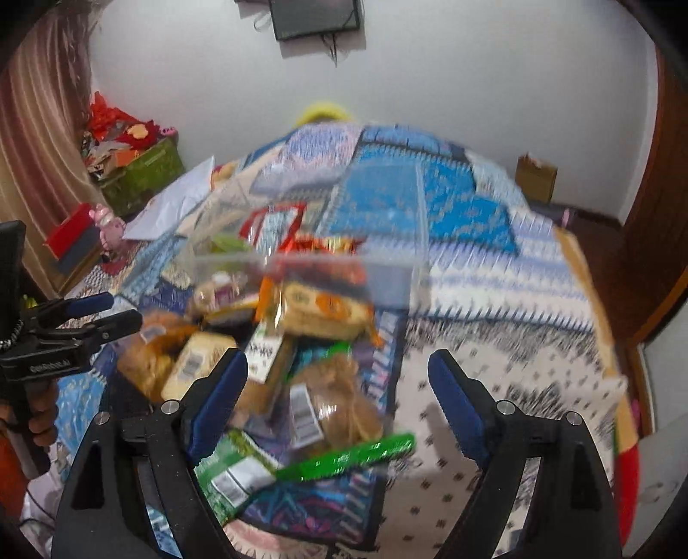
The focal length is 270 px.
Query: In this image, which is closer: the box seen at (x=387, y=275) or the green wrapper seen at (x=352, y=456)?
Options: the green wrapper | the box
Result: the green wrapper
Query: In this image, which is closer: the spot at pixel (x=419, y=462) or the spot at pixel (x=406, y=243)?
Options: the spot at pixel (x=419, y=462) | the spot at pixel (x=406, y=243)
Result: the spot at pixel (x=419, y=462)
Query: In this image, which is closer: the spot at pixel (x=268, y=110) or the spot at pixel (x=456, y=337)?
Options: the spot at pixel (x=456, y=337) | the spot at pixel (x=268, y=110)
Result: the spot at pixel (x=456, y=337)
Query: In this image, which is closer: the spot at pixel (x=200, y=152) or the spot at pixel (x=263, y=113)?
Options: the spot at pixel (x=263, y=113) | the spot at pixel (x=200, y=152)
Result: the spot at pixel (x=263, y=113)
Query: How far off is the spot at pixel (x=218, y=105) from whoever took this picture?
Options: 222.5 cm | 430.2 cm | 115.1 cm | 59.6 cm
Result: 115.1 cm
